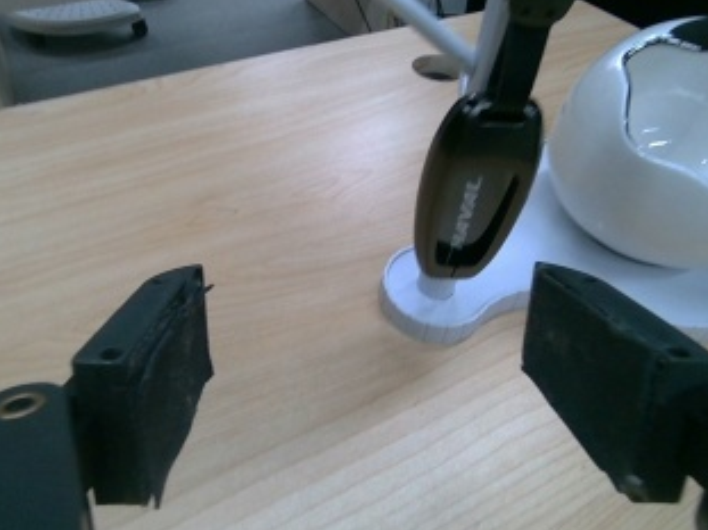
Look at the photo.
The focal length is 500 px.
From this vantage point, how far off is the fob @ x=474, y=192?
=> roughly 191 millimeters
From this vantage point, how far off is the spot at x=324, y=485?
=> roughly 209 millimeters
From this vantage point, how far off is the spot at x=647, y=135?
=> roughly 316 millimeters
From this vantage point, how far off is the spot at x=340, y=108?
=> roughly 401 millimeters
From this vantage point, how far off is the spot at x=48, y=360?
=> roughly 234 millimeters
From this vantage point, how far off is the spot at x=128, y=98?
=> roughly 389 millimeters
